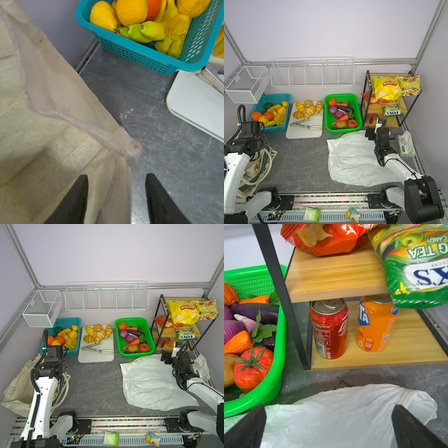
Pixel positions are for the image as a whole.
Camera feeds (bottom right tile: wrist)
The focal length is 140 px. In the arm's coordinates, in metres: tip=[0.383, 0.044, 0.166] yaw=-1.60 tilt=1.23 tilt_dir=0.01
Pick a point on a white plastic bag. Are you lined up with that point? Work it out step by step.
White plastic bag: pixel (331, 429)
Where the gripper would land if lowered straight down: (335, 437)
Error right in the image ≈ -0.004 m
Error up in the image ≈ 0.008 m
Image right, in the arm's axes = (cos(yaw), sin(yaw)) = (cos(-1.60), sin(-1.60)) = (-0.029, -1.000)
Image up, in the arm's axes = (-sin(yaw), cos(yaw)) = (1.000, -0.029)
Move = error right · image right + error up · image up = -0.004 · (-0.029, -1.000) + 0.008 · (1.000, -0.029) = (0.008, 0.004) m
New position = tip + move = (0.383, 0.044) + (0.008, 0.004) = (0.391, 0.048) m
Distance to move = √(0.008² + 0.004²) = 0.009 m
Lined up (within 0.02 m)? 0.009 < 0.02, so yes
